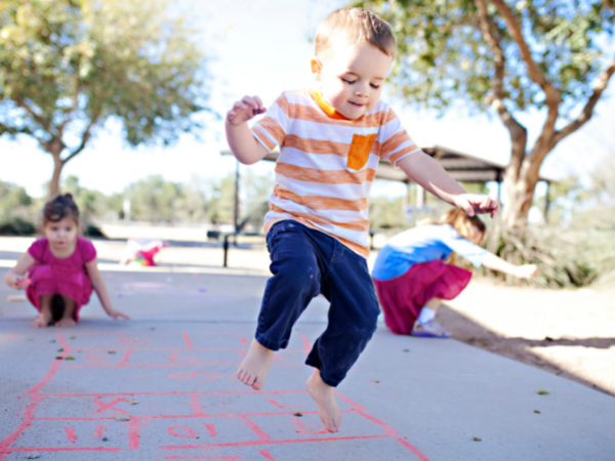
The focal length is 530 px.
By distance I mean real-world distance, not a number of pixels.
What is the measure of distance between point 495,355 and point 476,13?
26.9 ft

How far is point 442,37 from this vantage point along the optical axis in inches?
396

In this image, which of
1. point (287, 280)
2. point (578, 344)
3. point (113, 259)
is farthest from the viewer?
point (113, 259)

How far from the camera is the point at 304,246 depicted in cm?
187

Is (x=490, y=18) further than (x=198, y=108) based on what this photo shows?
No

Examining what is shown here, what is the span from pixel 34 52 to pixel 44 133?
143 inches

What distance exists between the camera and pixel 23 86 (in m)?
14.3

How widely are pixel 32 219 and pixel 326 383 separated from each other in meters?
23.5

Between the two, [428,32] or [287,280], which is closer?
[287,280]

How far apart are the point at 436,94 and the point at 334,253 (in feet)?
33.7

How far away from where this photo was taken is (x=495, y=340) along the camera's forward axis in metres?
4.13

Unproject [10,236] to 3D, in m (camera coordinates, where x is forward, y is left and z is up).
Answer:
(19.45, 10.99, -0.21)

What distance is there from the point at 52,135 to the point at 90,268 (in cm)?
1500

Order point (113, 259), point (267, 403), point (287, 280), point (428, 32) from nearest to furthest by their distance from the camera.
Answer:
1. point (287, 280)
2. point (267, 403)
3. point (428, 32)
4. point (113, 259)

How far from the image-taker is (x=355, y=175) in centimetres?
203

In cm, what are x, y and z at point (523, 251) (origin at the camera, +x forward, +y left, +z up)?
(746, -306, -30)

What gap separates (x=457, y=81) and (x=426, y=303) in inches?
335

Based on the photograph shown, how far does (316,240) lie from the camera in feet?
6.31

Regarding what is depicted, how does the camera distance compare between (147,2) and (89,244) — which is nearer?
(89,244)

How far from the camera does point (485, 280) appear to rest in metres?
7.28

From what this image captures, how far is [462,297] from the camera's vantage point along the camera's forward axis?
6.04 meters

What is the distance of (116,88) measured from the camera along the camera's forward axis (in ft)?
49.3

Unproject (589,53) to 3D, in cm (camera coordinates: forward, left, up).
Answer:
(816, -438, 274)
